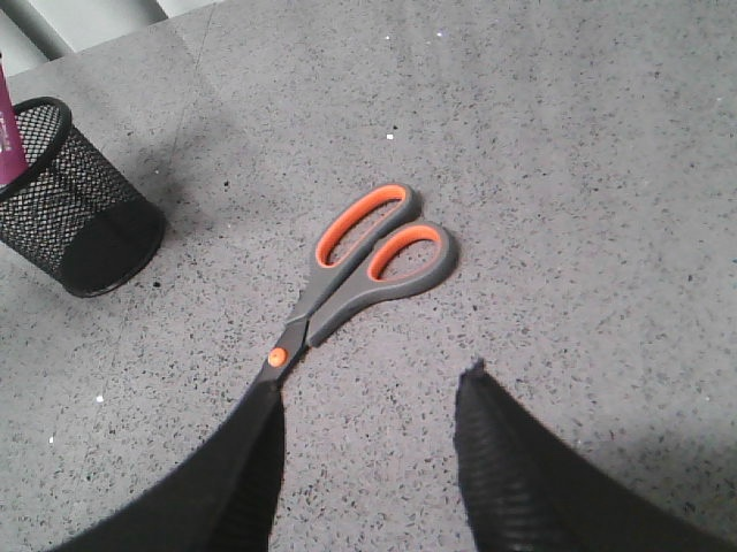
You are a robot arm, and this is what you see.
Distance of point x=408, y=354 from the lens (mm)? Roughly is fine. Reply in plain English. Its depth is about 274 mm.
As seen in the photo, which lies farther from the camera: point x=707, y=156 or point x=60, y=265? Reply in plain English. I'd go with point x=60, y=265.
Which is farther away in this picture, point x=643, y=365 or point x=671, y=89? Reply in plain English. Point x=671, y=89 is farther.
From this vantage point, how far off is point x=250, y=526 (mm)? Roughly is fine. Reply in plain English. Around 82 mm.
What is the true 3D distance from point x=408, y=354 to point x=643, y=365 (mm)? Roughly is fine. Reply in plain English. Best guess: 102 mm.
